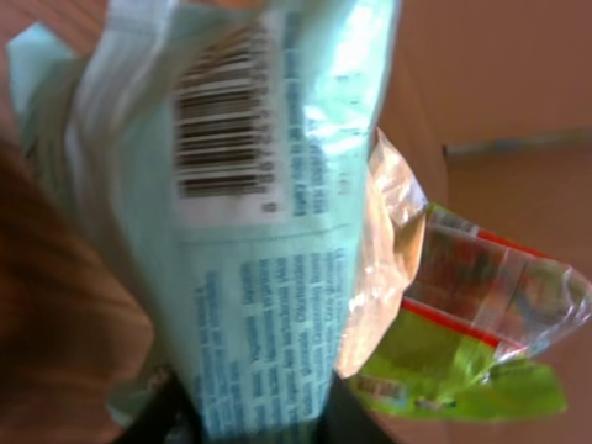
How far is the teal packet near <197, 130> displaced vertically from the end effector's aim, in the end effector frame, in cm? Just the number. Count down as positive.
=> -5.7
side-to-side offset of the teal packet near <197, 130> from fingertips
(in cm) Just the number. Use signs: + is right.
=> -0.9
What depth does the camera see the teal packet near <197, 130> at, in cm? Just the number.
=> 6.5
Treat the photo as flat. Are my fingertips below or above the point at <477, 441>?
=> above
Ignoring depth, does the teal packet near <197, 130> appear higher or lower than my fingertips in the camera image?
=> higher
